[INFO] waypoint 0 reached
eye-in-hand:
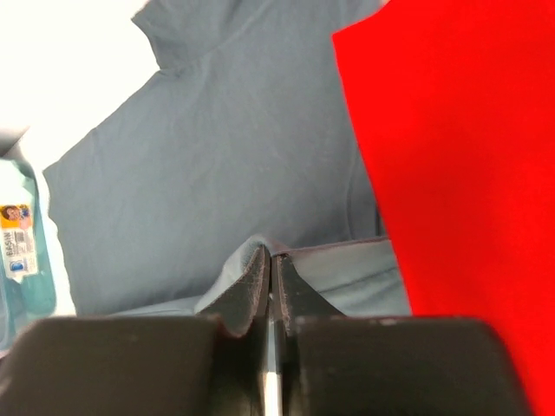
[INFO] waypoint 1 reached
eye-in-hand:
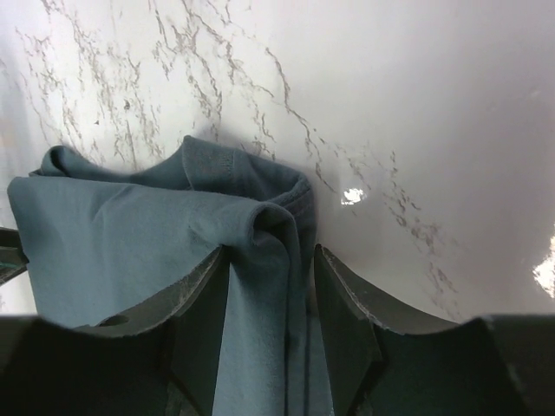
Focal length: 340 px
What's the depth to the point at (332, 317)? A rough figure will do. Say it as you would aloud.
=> eleven centimetres
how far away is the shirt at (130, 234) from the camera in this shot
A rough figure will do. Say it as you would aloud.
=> twenty centimetres
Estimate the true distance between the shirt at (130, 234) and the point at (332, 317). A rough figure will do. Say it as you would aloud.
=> fourteen centimetres
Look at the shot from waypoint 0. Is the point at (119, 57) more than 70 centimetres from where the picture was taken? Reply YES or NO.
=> NO
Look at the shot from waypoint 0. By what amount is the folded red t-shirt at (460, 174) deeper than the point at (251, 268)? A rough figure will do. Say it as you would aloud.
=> two centimetres
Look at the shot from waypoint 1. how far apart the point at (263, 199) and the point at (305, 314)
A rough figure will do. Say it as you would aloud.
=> six centimetres
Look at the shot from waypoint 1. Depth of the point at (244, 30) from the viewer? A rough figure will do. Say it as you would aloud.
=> fifteen centimetres
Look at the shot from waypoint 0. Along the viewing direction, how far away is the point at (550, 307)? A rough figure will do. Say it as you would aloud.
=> twelve centimetres
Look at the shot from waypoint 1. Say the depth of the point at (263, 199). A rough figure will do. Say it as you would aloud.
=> sixteen centimetres
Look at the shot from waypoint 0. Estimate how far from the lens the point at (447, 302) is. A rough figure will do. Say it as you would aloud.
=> fourteen centimetres
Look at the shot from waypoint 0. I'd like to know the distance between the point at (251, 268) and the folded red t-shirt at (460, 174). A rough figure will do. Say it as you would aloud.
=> nine centimetres
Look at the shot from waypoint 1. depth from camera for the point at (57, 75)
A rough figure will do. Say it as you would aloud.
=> twenty-five centimetres
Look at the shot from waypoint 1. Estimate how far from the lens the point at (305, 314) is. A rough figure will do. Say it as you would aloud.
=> fifteen centimetres
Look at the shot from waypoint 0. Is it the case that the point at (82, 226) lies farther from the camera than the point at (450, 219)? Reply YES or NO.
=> YES
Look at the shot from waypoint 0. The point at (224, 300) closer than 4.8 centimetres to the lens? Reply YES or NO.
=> NO
